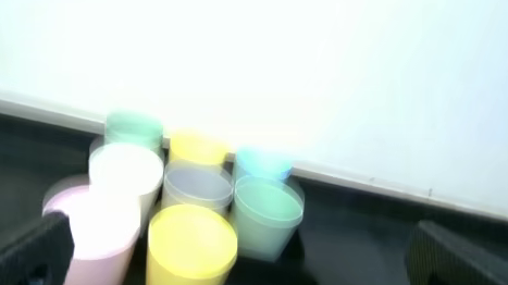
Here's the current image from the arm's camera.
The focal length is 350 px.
Shove the pink cup seen at x=103, y=215 toward the green cup seen at x=268, y=206: does it go right or left in this picture? -> right
When passing the pink cup seen at x=103, y=215 over to the green cup seen at x=268, y=206, does the object travel rightward in the photo? -> yes
